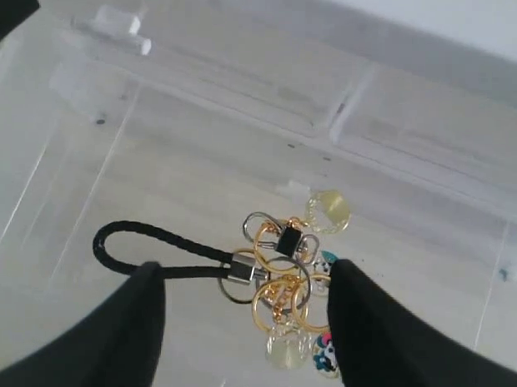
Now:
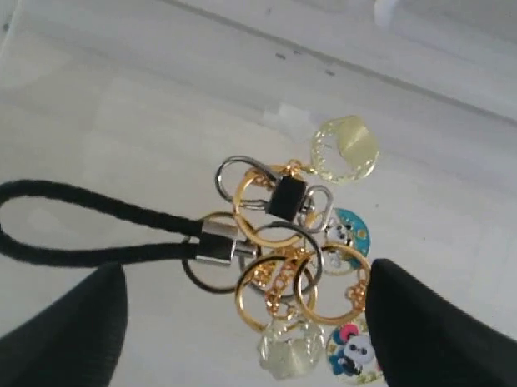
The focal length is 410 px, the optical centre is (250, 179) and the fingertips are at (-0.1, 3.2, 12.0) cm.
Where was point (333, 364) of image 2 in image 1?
[317, 361]
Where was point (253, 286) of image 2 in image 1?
[264, 301]
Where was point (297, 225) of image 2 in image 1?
[295, 259]
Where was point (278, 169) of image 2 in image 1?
[283, 222]
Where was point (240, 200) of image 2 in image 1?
[258, 242]
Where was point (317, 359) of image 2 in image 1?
[305, 357]
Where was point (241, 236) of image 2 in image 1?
[257, 265]
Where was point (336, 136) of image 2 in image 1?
[322, 203]
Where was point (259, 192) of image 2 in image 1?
[271, 237]
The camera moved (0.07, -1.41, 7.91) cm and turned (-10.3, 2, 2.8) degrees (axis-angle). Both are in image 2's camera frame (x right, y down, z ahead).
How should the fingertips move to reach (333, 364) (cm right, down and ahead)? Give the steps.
In image 1: (317, 361)
Lens distortion: small
With the camera's turn undone = (317, 361) rotated by (10.3, -2, -2.8) degrees = (305, 275)
Shift in y = 275 − 364 = -89 px
Pixels from centre = 275 − 179 = 96 px
Depth = (focal length × move down − pixels from centre × move ahead) ÷ shift = (410 × (-1.41) − 96 × 7.91) ÷ (-89) = (-578.1 − 759.36) ÷ (-89) = -1337.46 ÷ (-89) = 15.0 cm
Right of the camera = (x − centre x) × depth ÷ focal length = (333 − 250) × 15.0 ÷ 410 = 3.0 cm
Down from the camera = (y − centre y) × depth ÷ focal length = (364 − 179) × 15.0 ÷ 410 = 6.8 cm
From the fingertips = (right, down, depth) − fingertips = (3.0, 6.8, 15.0) − (-0.1, 3.2, 12.0) = (3.1, 3.6, 3.0) cm
Would the fingertips close on that exact spot? no
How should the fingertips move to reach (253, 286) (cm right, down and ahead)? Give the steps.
In image 1: (264, 301)
Lens distortion: small
With the camera's turn undone = (264, 301) rotated by (10.3, -2, -2.8) degrees = (253, 224)
Shift in y = 224 − 286 = -62 px
Pixels from centre = 224 − 179 = 45 px
Depth = (focal length × move down − pixels from centre × move ahead) ÷ shift = (410 × (-1.41) − 45 × 7.91) ÷ (-62) = (-578.1 − 355.95) ÷ (-62) = -934.05 ÷ (-62) = 15.1 cm
Right of the camera = (x − centre x) × depth ÷ focal length = (253 − 250) × 15.1 ÷ 410 = 0.1 cm
Down from the camera = (y − centre y) × depth ÷ focal length = (286 − 179) × 15.1 ÷ 410 = 3.9 cm
From the fingertips = (right, down, depth) − fingertips = (0.1, 3.9, 15.1) − (-0.1, 3.2, 12.0) = (0.2, 0.7, 3.1) cm
Would the fingertips close on that exact spot? no
